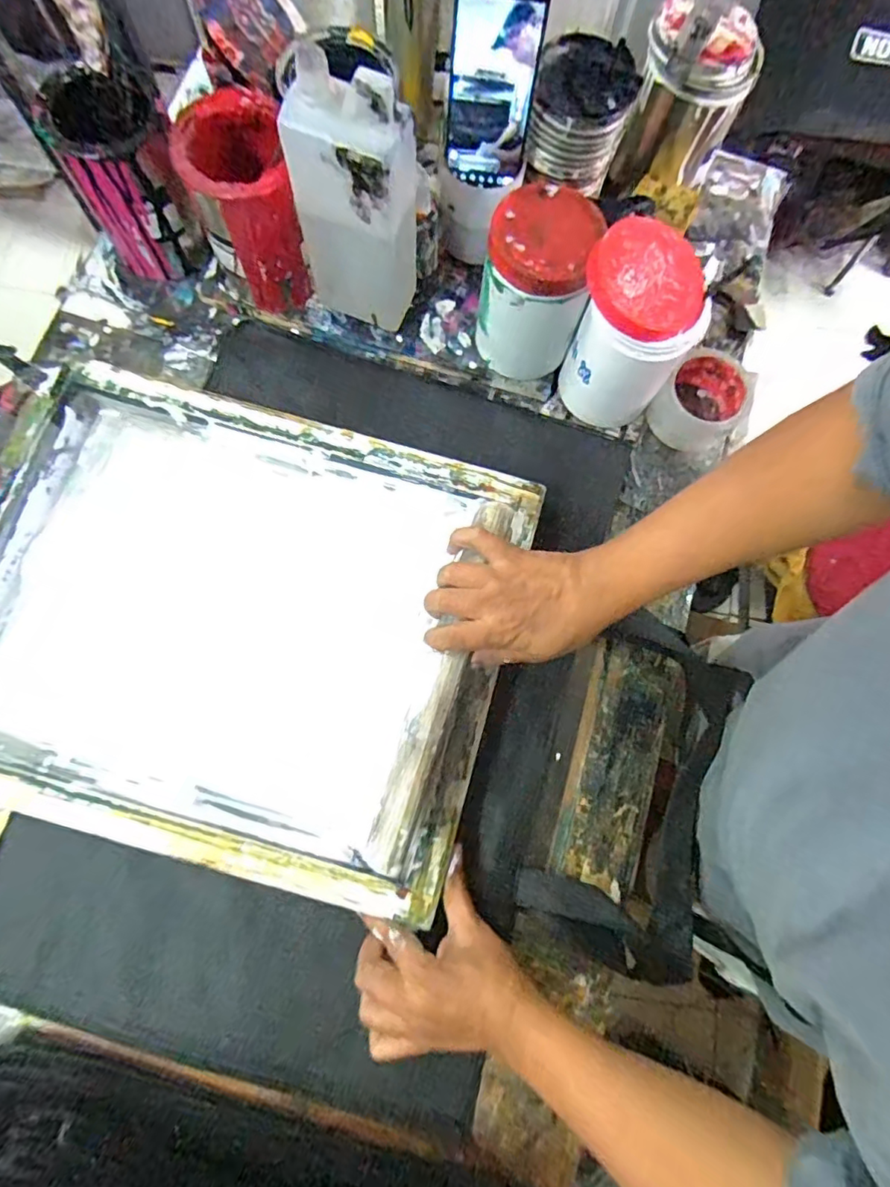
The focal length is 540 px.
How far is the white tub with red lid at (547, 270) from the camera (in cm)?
52.5
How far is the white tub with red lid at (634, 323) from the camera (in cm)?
52.8
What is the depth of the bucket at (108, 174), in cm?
54.2
